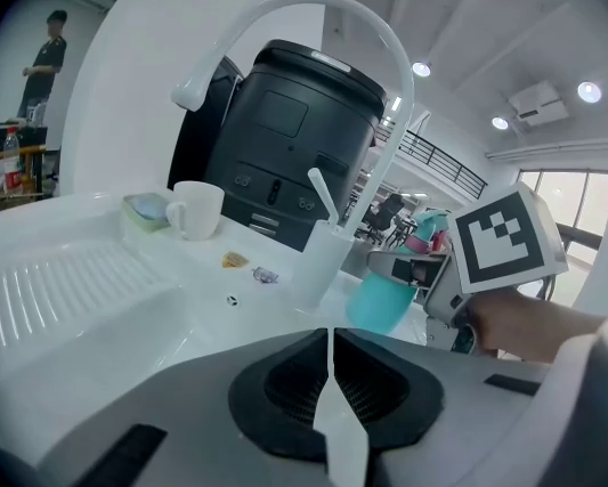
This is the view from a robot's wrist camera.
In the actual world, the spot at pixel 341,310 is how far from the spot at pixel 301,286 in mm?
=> 71 mm.
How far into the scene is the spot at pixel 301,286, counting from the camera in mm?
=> 231 mm.
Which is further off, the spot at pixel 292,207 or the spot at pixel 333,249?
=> The spot at pixel 292,207.
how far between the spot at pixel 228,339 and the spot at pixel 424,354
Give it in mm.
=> 174 mm.
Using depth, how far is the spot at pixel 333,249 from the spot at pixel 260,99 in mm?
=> 566 mm.
